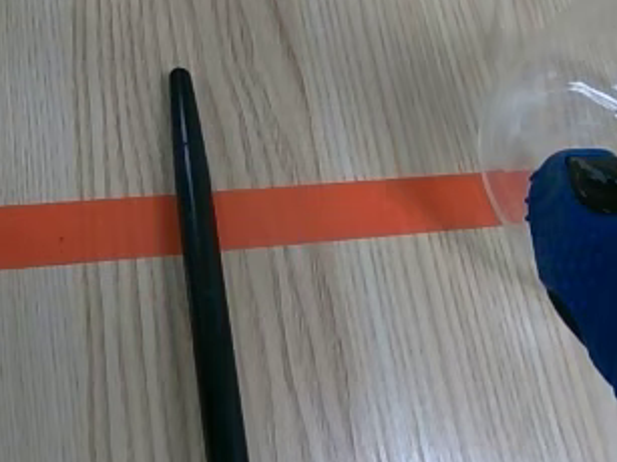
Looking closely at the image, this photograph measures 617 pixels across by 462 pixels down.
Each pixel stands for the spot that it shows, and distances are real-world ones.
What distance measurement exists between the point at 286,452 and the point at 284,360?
26mm

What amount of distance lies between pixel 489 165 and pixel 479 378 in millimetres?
72

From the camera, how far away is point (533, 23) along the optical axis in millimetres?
305

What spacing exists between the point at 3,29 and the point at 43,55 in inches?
0.66

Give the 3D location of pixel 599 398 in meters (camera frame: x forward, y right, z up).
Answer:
(0.259, 0.092, -0.053)

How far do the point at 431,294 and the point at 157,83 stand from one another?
114 mm

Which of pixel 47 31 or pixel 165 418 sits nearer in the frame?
pixel 165 418

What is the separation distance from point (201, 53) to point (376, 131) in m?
0.07

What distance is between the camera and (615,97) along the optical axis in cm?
22.1

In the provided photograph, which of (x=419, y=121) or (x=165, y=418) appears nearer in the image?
(x=165, y=418)

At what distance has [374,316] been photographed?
0.824ft

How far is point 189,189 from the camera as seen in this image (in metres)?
0.25

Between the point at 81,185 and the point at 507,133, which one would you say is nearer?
the point at 81,185

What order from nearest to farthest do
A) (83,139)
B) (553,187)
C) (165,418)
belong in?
1. (553,187)
2. (165,418)
3. (83,139)

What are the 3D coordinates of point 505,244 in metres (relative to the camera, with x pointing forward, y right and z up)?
(0.270, 0.066, -0.004)

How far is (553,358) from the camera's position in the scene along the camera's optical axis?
0.26 m

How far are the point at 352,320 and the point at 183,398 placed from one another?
57mm

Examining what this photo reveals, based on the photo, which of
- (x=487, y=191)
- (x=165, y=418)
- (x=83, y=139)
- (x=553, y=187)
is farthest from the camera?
(x=487, y=191)

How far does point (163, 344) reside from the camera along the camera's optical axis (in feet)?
0.77

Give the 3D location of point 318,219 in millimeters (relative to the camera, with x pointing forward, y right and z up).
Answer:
(257, 3, 4)

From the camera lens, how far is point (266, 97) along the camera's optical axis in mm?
268

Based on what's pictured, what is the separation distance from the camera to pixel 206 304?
23.7 cm

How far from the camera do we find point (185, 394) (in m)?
0.23
